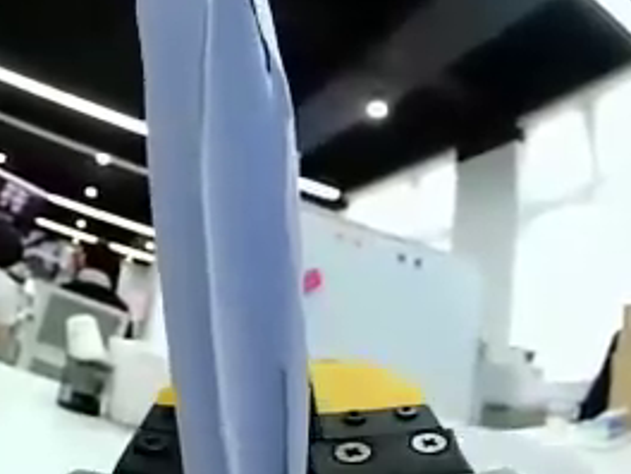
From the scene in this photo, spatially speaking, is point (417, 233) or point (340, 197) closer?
point (417, 233)

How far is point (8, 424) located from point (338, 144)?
397.3 cm

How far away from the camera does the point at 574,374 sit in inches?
97.76

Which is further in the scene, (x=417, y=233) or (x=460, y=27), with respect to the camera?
(x=417, y=233)

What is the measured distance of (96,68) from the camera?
3523 mm

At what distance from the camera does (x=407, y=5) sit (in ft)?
8.49

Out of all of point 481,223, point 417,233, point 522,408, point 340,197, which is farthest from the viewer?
point 340,197

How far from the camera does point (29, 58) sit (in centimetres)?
345.7

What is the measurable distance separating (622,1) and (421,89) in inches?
67.75

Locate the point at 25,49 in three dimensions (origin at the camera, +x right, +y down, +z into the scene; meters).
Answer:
(-2.333, -1.399, 3.336)

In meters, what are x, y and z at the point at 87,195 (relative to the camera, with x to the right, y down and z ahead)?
(-2.352, -0.357, 4.841)

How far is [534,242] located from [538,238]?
45 mm

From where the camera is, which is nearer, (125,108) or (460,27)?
(460,27)

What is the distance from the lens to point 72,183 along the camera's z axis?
4.79m

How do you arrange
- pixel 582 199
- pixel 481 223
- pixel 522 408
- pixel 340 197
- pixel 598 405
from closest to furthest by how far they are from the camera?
pixel 598 405 → pixel 522 408 → pixel 582 199 → pixel 481 223 → pixel 340 197

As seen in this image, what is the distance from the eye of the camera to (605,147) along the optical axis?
2678 mm

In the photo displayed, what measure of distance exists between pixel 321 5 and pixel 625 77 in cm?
196.2

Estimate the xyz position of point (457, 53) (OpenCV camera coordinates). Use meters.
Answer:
(0.910, -1.106, 2.918)

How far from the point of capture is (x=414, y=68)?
10.286ft

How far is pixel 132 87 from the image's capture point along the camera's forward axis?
374.5 cm

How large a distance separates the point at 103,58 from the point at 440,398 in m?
3.29

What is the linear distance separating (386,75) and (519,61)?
918mm

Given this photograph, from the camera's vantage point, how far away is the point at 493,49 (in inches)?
111.15
